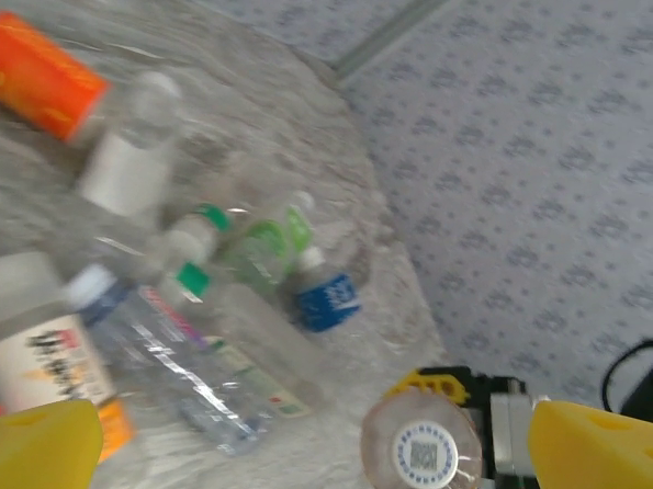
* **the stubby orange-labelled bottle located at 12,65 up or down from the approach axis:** up
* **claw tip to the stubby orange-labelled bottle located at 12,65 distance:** 32.6 cm
